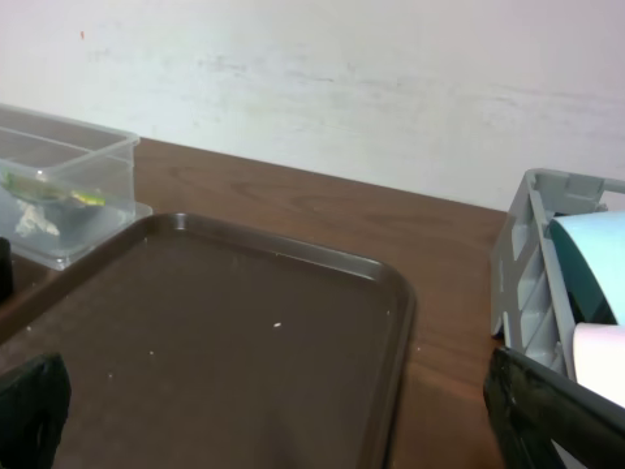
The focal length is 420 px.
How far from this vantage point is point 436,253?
1.582ft

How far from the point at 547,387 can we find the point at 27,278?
420mm

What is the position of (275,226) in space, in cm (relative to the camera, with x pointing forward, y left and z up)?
(50.1, 4.5, 1.0)

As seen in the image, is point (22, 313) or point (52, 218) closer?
point (22, 313)

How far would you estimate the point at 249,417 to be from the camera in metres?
0.273

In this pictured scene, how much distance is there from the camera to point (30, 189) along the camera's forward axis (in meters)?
0.354

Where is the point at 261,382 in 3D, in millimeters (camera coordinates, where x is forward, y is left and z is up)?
(298, 37, -105)

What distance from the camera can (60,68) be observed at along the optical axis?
72.8 cm

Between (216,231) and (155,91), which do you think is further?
(155,91)

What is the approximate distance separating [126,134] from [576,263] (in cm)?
41.7

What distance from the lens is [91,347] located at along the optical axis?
12.05 inches

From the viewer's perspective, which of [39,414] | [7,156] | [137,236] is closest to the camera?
[39,414]

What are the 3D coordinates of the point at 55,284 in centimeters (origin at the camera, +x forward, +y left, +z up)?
(35.1, 22.7, -4.5)

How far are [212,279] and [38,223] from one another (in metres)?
0.176

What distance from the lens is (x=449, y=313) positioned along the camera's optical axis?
0.393m

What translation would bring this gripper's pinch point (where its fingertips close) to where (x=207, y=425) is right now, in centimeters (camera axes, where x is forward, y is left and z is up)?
(17.0, 5.7, -8.8)

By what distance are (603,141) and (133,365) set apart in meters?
0.555

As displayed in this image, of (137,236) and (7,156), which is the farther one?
(7,156)

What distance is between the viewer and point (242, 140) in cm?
66.8

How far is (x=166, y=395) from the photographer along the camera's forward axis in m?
0.279

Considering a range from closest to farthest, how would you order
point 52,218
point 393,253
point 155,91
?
point 52,218 < point 393,253 < point 155,91

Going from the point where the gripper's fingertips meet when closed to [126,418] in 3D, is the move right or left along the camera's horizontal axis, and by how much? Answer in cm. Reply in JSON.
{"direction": "left", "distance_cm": 10.9}

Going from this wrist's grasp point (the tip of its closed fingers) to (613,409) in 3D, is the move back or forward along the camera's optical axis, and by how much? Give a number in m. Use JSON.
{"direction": "back", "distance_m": 0.023}

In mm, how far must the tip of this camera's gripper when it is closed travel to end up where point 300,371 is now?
226

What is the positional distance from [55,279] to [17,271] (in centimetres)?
5.6

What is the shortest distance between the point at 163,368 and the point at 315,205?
0.314 meters

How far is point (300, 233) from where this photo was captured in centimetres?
49.2
